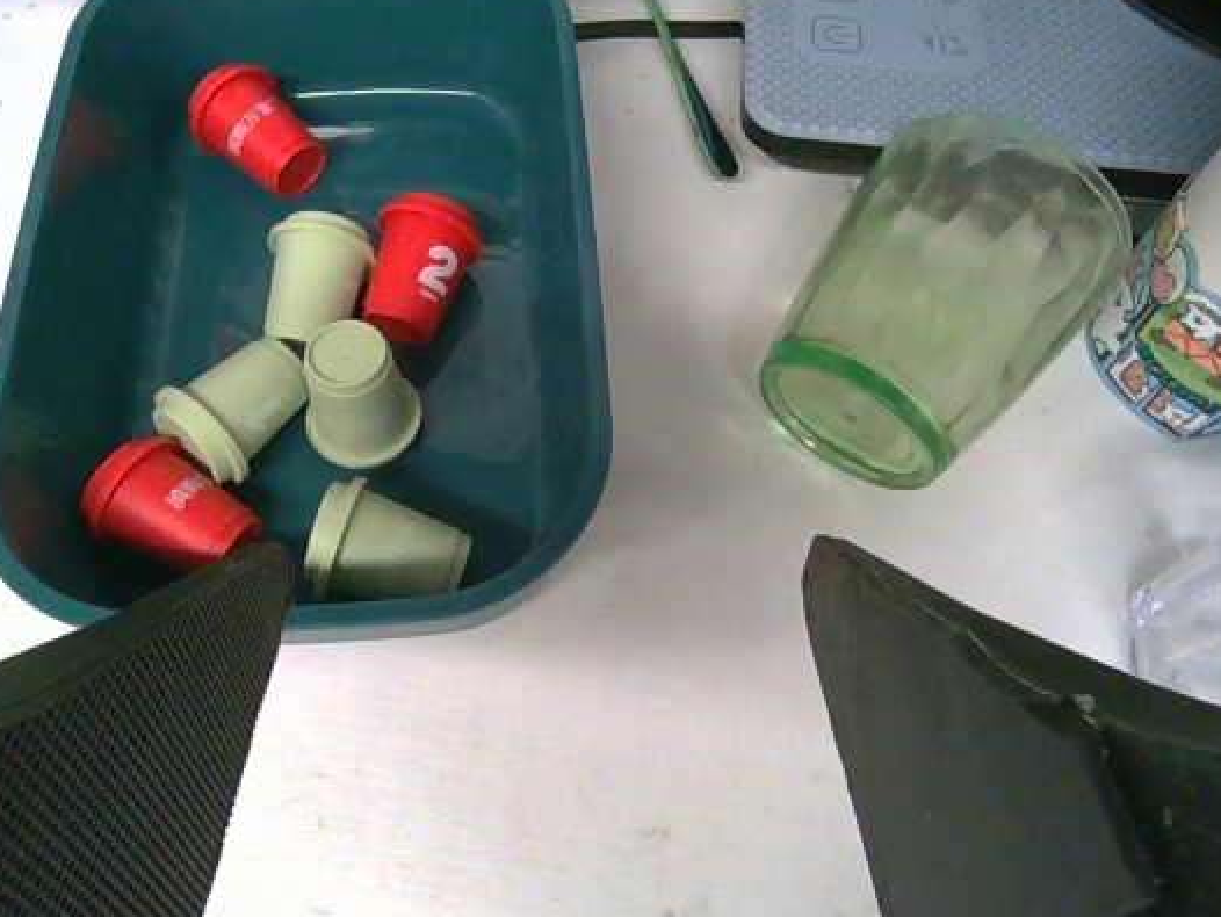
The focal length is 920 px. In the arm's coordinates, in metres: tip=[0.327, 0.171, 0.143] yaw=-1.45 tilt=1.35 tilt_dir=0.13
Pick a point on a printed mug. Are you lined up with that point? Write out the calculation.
Printed mug: pixel (1187, 330)
Where the gripper would land if lowered vertically: (537, 727)
Gap right in the image ≈ 0.199 m
Gap up in the image ≈ 0.109 m
Image right, in the arm's axes = (cos(yaw), sin(yaw)) = (cos(-1.45), sin(-1.45)) = (0.121, -0.993)
Image up, in the arm's axes = (-sin(yaw), cos(yaw)) = (0.993, 0.121)
Move = gap right × image right + gap up × image up = 0.199 × (0.121, -0.993) + 0.109 × (0.993, 0.121) = (0.132, -0.184) m
New position = tip + move = (0.327, 0.171) + (0.132, -0.184) = (0.459, -0.013) m
Length of the move = √(0.132² + (-0.184)²) = 0.226 m
Lined up (within 0.02 m)? 0.226 ≥ 0.02, so no
